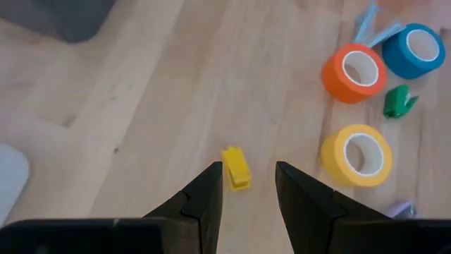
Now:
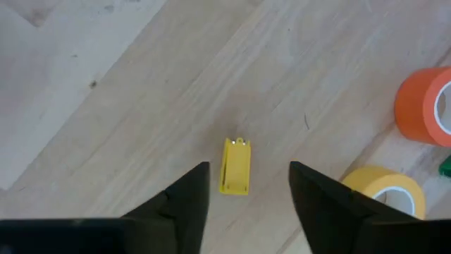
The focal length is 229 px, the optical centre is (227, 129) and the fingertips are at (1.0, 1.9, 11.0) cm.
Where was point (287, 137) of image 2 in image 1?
[263, 134]
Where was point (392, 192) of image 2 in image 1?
[356, 138]
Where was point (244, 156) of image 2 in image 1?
[238, 155]
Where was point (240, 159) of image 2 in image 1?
[237, 159]
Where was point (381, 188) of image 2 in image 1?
[346, 137]
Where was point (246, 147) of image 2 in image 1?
[236, 148]
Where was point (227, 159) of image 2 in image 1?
[228, 162]
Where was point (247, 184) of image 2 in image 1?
[250, 176]
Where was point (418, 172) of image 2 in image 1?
[372, 123]
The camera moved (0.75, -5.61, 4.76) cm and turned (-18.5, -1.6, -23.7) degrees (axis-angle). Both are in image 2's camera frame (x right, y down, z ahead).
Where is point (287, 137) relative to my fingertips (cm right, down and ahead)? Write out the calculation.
Same point in image 1: (263, 134)
Lens distortion: small
With the camera's turn undone = (263, 134) rotated by (18.5, 1.6, 23.7) degrees = (281, 76)
Parallax in y = 76 - 137 = -61 px
Pixels from centre = 76 - 129 = -53 px
Depth = (focal length · move down - pixels from centre · move ahead) / parallax = (229 · (-5.61) - (-53) · 4.76) / (-61) = (-1284.69 - (-252.28)) / (-61) = -1032.41 / (-61) = 16.9 cm
Right of the camera = (x - centre x) · depth / focal length = (287 - 227) · 16.9 / 229 = 4.4 cm
Down from the camera = (y - centre y) · depth / focal length = (137 - 129) · 16.9 / 229 = 0.6 cm
Offset = (right, down, depth) - fingertips = (4.4, 0.6, 16.9) - (1.0, 1.9, 11.0) = (3.4, -1.3, 5.9) cm
Between the fingers? no
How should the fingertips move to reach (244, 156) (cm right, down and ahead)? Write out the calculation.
Same point in image 1: (238, 155)
Lens distortion: small
With the camera's turn undone = (238, 155) rotated by (18.5, 1.6, 23.7) degrees = (248, 86)
Parallax in y = 86 - 156 = -70 px
Pixels from centre = 86 - 129 = -43 px
Depth = (focal length · move down - pixels from centre · move ahead) / parallax = (229 · (-5.61) - (-43) · 4.76) / (-70) = (-1284.69 - (-204.68)) / (-70) = -1080.01 / (-70) = 15.4 cm
Right of the camera = (x - centre x) · depth / focal length = (244 - 227) · 15.4 / 229 = 1.1 cm
Down from the camera = (y - centre y) · depth / focal length = (156 - 129) · 15.4 / 229 = 1.8 cm
Offset = (right, down, depth) - fingertips = (1.1, 1.8, 15.4) - (1.0, 1.9, 11.0) = (0.1, -0.1, 4.4) cm
Between the fingers? no
